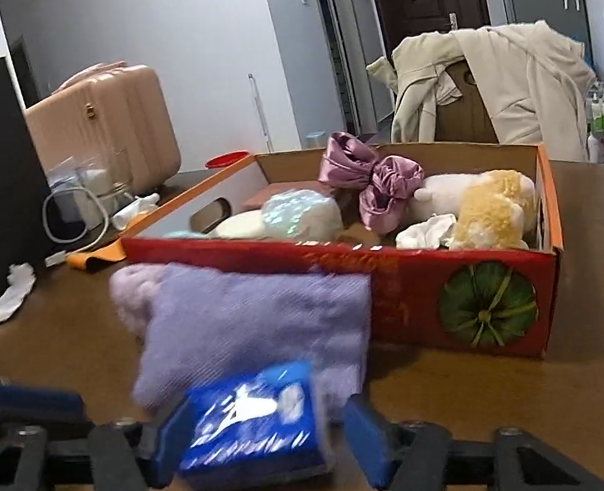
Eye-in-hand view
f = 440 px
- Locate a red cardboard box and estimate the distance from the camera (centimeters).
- (494, 285), 22 cm
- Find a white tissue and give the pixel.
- (10, 295)
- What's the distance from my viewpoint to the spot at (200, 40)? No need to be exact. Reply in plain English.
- In this image, the depth of the spot at (200, 40) is roughly 290 cm.
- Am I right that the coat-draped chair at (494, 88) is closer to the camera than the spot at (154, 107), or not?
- no
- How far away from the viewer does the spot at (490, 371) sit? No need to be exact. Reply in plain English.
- The distance from the camera to the spot at (490, 371) comes out to 23 cm.
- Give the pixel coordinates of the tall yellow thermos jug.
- I don't see any tall yellow thermos jug in this image.
